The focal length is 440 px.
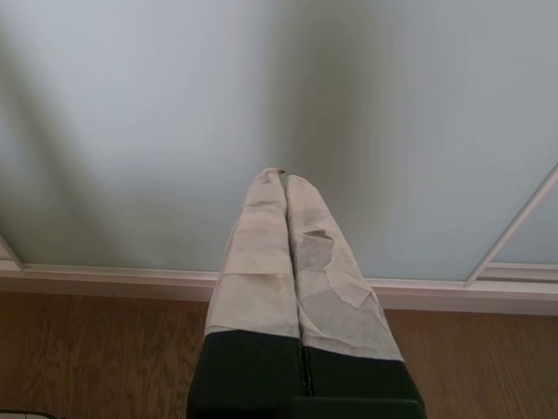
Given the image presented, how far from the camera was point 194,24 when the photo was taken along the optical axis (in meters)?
0.43

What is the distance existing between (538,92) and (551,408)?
611 millimetres

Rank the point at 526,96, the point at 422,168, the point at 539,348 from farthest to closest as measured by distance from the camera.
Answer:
the point at 539,348, the point at 422,168, the point at 526,96

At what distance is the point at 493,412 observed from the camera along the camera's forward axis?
802 millimetres

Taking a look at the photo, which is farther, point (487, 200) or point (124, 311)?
point (124, 311)

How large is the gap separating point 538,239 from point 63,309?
0.87 metres

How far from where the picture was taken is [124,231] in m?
0.72

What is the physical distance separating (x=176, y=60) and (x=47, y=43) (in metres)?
0.14

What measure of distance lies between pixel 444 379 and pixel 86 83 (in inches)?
30.63

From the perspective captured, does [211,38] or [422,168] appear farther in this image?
[422,168]

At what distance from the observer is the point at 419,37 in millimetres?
449

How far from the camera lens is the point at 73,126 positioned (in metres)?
0.53

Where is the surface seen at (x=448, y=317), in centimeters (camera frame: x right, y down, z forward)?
(34.0, 21.9, 91.4)

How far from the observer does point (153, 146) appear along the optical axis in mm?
562

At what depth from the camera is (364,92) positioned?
19.68 inches

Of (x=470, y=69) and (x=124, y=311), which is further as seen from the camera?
(x=124, y=311)

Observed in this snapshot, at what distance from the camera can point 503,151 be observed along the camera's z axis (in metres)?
0.58

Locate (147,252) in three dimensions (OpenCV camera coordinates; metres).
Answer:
(-0.237, 0.077, 0.768)

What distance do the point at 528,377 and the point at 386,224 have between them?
44.2 cm

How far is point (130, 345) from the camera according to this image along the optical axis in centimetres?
80.5

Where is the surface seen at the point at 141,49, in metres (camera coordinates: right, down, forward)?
(-0.146, -0.169, 0.451)

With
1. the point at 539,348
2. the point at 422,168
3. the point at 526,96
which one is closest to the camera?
the point at 526,96

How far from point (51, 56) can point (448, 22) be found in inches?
16.14
